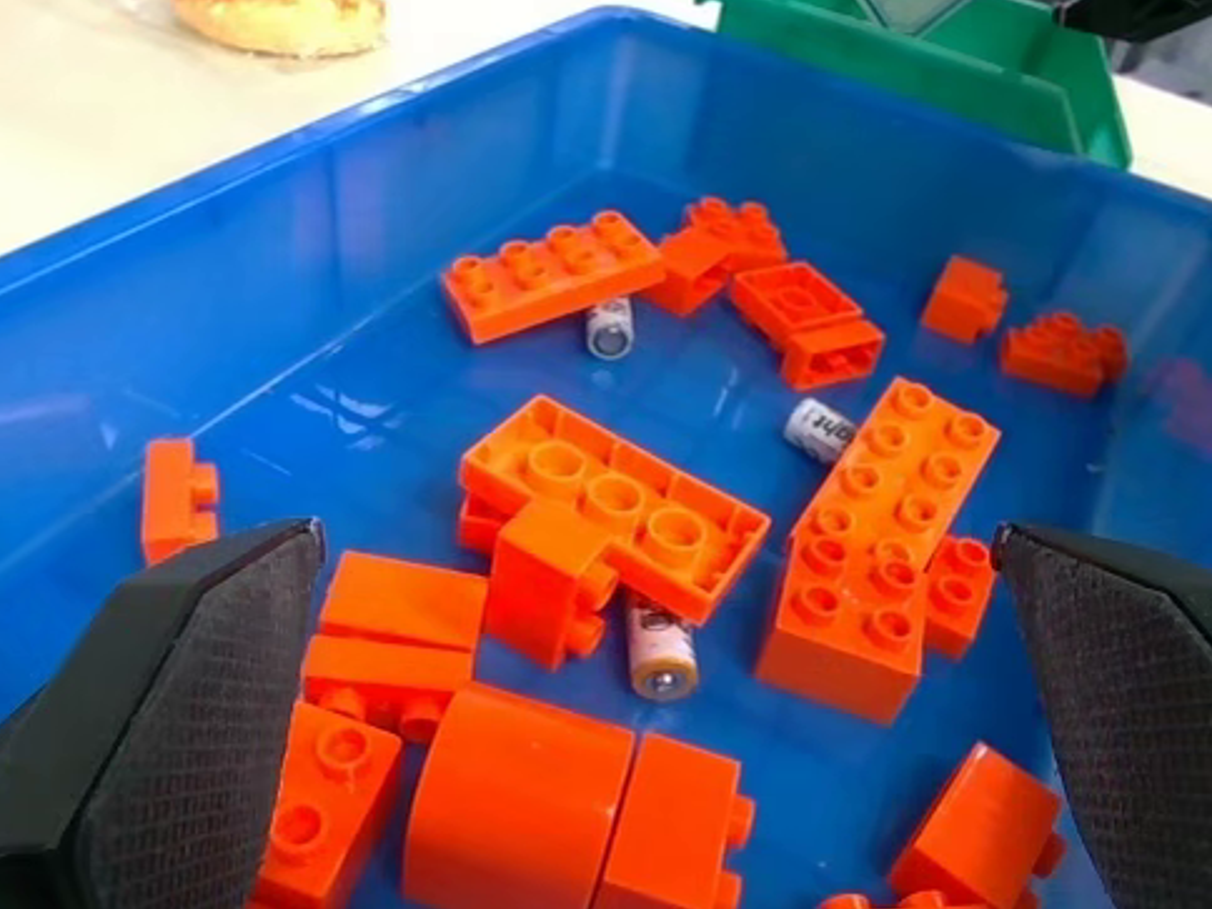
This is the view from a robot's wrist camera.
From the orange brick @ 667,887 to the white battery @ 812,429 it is 6 inches.
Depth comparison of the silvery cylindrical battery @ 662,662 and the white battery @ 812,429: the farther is the white battery.
